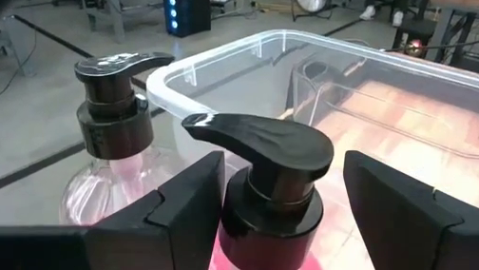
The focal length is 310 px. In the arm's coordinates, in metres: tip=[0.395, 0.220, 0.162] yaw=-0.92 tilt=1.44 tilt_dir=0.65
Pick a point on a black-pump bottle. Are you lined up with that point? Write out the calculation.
Black-pump bottle: at (271, 178)
Where the gripper would land if lowered straight down: (287, 167)
Error right in the image ≈ -0.007 m
Error up in the image ≈ -0.020 m
Image right, in the arm's axes = (cos(yaw), sin(yaw)) = (cos(-0.92), sin(-0.92)) = (0.606, -0.796)
Image up, in the arm's axes = (-sin(yaw), cos(yaw)) = (0.796, 0.606)
Move = error right × image right + error up × image up = -0.007 × (0.606, -0.796) + (-0.020) × (0.796, 0.606) = (-0.020, -0.007) m
Goal = tip + move = (0.395, 0.220) + (-0.020, -0.007) = (0.375, 0.213) m
Distance to move = √((-0.020)² + (-0.007)²) = 0.021 m
Lined up (within 0.02 m)? 0.021 ≥ 0.02, so no
